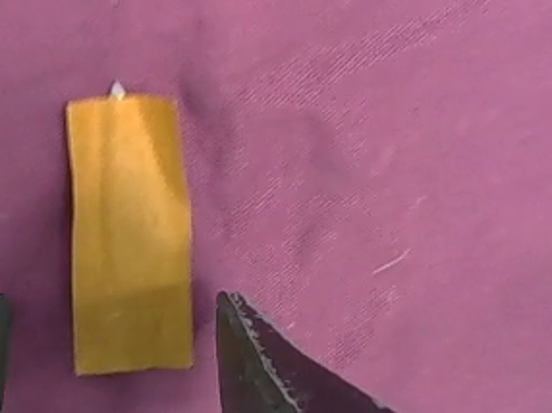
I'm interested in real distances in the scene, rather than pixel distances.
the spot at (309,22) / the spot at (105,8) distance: 41 mm
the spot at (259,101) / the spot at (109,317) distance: 53 mm
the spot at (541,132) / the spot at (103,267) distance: 99 mm
